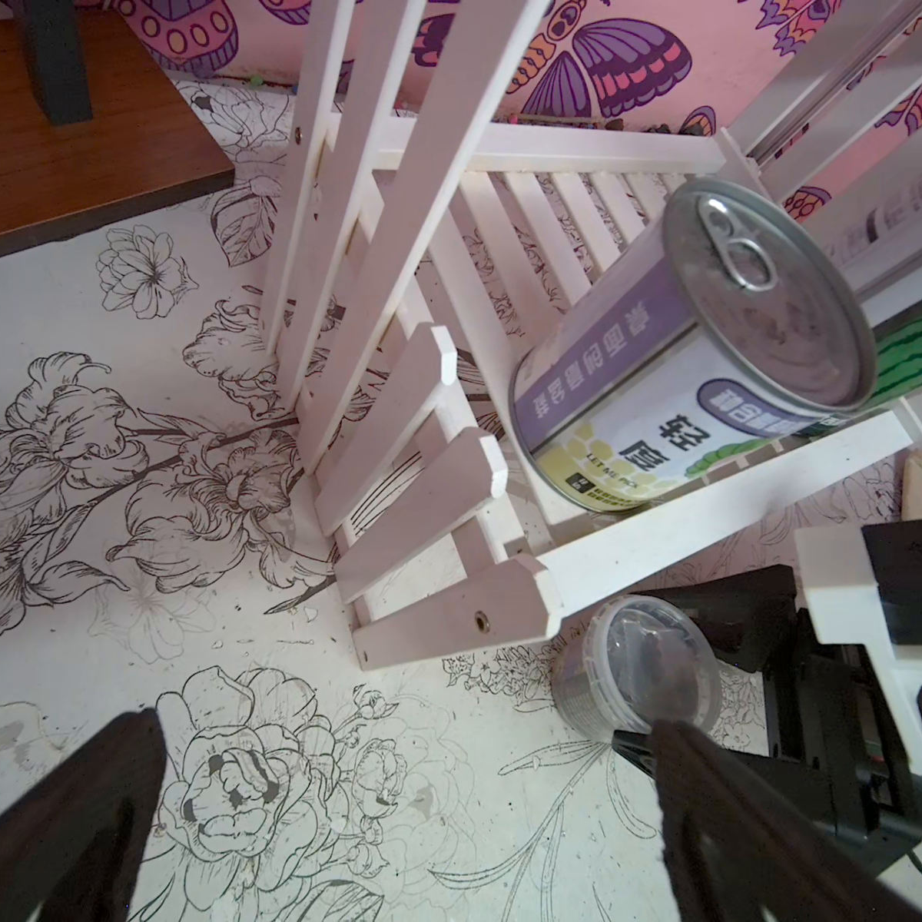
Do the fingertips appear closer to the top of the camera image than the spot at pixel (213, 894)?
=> Yes.
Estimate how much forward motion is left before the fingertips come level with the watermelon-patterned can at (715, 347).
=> About 6.4 cm along the axis.
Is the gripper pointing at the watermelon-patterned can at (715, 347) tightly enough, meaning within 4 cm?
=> no
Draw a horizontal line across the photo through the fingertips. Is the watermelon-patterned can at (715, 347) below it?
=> No.
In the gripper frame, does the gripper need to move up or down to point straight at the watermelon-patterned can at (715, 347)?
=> Go up.
